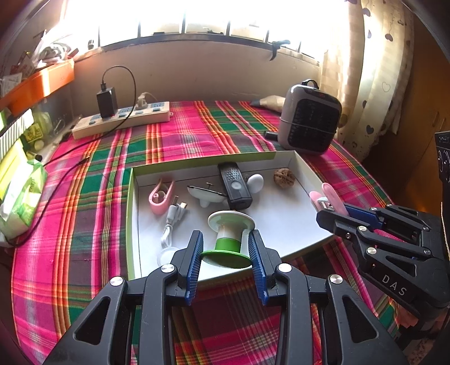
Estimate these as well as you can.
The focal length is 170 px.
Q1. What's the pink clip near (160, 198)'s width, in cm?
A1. 2.7

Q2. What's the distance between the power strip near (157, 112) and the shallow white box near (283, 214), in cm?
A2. 32.3

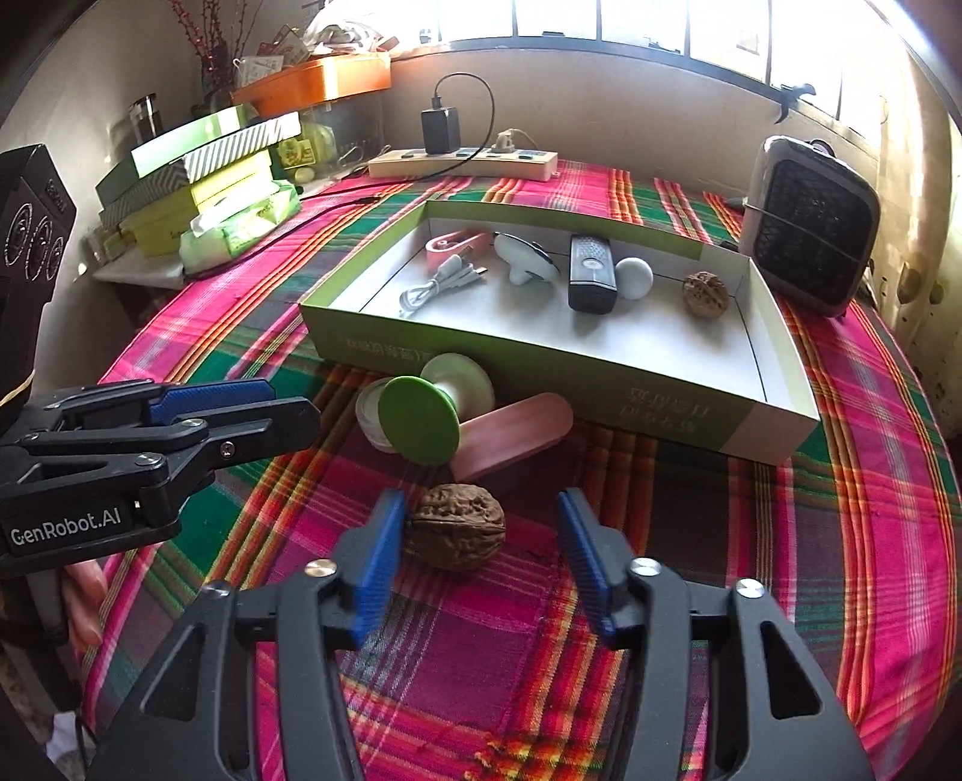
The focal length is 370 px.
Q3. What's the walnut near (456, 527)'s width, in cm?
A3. 2.9

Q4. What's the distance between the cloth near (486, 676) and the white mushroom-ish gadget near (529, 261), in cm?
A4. 19.5

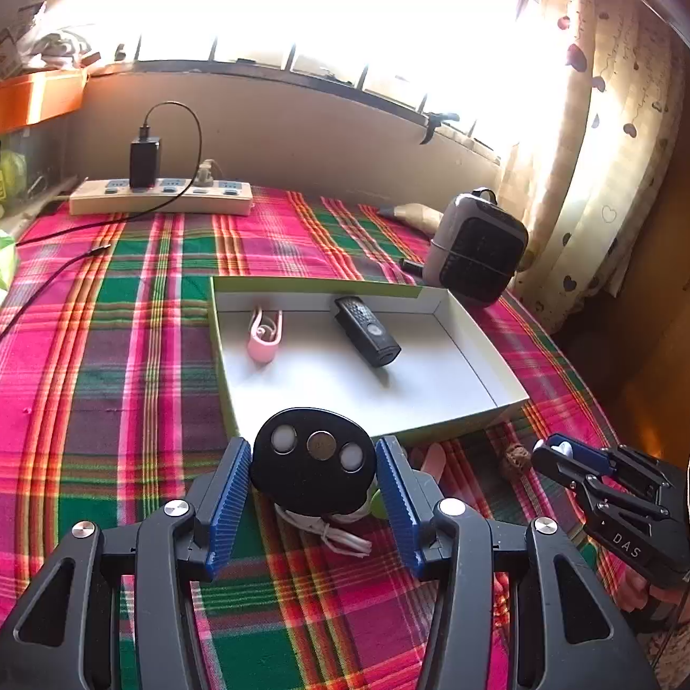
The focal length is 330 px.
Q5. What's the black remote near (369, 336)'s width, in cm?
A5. 2.8

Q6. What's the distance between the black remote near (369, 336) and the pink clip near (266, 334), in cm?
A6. 7.8

